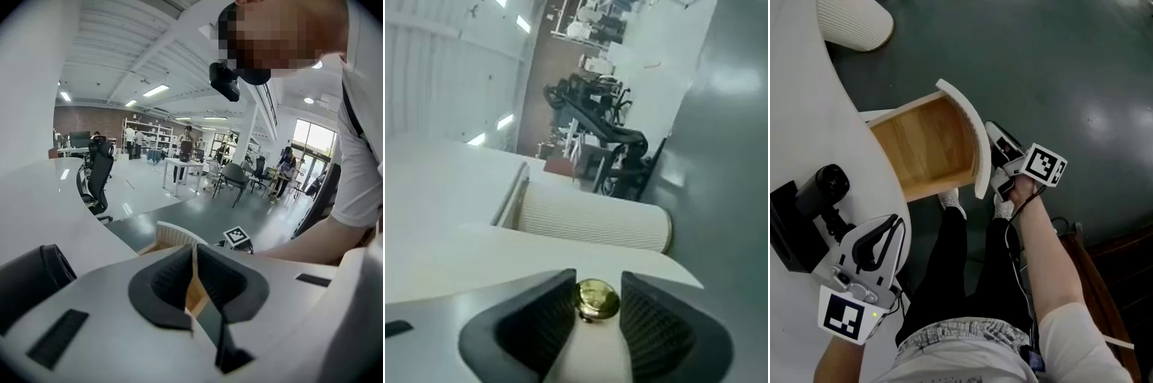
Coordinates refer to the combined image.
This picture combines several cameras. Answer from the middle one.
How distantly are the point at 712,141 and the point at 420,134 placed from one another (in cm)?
301.8

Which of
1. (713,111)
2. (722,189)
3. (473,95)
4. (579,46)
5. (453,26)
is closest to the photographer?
(722,189)

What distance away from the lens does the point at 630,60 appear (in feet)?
10.056

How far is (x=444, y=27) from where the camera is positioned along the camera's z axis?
171.1 centimetres

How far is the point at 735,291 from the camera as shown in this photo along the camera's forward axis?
456 mm

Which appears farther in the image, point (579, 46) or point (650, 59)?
point (579, 46)

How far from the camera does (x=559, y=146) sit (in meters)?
4.168

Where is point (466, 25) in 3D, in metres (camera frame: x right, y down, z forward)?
(-1.712, -2.415, 2.123)

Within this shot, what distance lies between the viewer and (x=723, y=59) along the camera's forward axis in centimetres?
62.0

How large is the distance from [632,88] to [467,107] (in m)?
3.139

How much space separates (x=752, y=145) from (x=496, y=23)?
478.8 centimetres

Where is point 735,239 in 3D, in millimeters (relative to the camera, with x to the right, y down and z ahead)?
(515, 166, 505)

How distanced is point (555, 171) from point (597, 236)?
132.4cm

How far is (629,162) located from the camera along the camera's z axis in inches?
49.23

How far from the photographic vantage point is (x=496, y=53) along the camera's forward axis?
3.727 meters

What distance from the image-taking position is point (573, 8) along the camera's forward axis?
3.900m

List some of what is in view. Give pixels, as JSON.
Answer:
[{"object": "brass knob", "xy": [597, 299]}]

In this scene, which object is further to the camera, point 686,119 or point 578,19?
point 578,19
